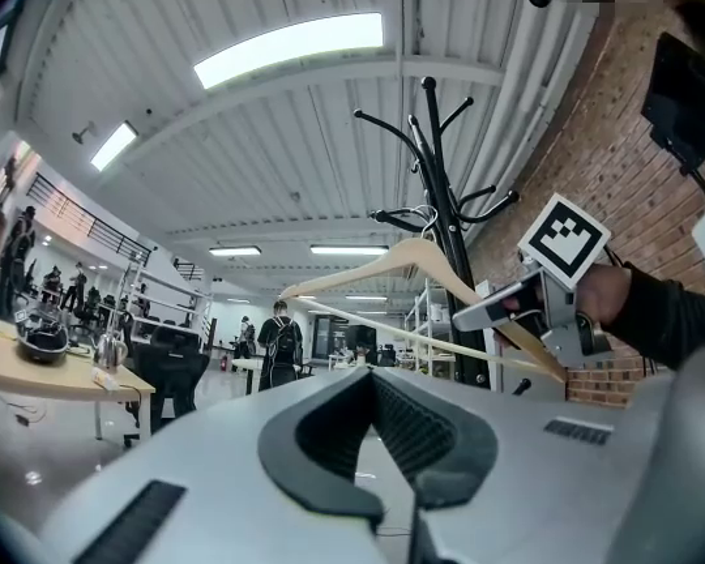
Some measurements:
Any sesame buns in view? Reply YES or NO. NO
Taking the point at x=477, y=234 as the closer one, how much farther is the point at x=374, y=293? 2.08 m, approximately.
